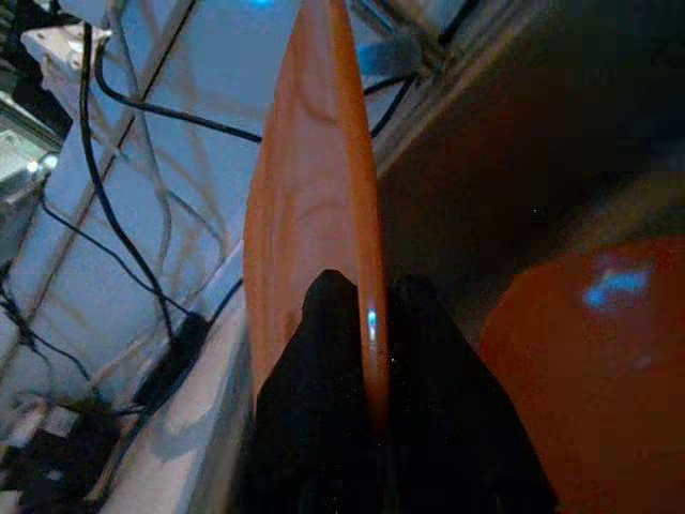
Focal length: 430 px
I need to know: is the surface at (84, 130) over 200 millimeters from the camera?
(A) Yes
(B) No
A
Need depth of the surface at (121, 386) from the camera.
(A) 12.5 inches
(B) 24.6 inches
B
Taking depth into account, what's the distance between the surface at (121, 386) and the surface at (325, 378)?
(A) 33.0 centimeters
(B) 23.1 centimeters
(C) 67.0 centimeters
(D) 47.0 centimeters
C
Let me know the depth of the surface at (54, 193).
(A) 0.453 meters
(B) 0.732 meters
A
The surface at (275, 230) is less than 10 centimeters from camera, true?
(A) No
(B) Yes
A
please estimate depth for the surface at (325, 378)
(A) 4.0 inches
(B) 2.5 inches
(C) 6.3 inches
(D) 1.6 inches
B
